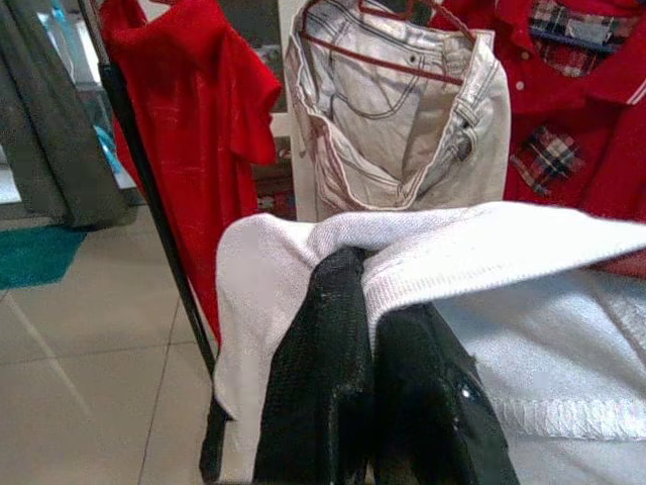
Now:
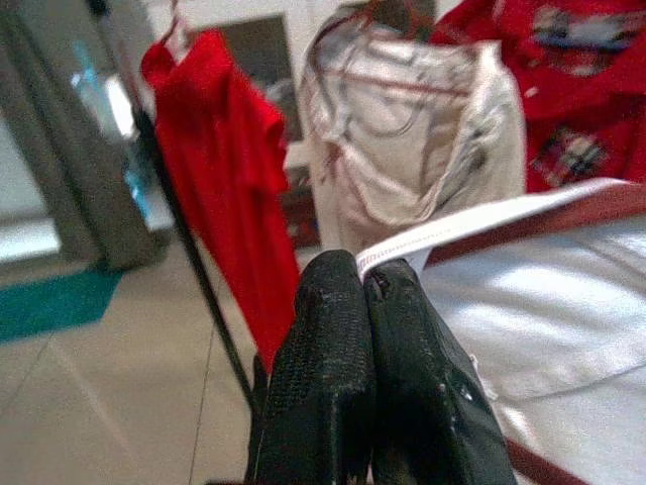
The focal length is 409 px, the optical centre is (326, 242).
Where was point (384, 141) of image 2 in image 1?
[368, 123]
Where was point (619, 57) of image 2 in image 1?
[607, 61]
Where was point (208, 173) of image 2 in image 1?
[183, 138]
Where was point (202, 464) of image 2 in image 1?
[159, 431]
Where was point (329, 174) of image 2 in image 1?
[309, 151]
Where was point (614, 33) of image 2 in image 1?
[606, 36]
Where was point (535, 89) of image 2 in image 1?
[522, 83]
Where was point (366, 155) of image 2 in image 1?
[349, 135]
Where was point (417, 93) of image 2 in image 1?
[407, 75]
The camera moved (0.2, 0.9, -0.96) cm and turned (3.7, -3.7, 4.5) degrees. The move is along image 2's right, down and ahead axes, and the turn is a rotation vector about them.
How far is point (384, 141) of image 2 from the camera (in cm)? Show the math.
Match in image 1: (368, 123)
Lens distortion: small
With the camera's turn undone = (368, 123) rotated by (-3.7, 3.7, -4.5) degrees = (386, 146)
Parallax in y = 146 - 141 = 5 px, too small to triangulate
Estimated depth ≈ 62.1 cm
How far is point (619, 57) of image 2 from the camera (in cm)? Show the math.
Match in image 1: (607, 61)
Lens distortion: small
With the camera's turn undone = (607, 61) rotated by (-3.7, 3.7, -4.5) degrees = (624, 62)
Parallax in x = 624 - 619 = 5 px, too small to triangulate
Estimated depth ≈ 50.6 cm
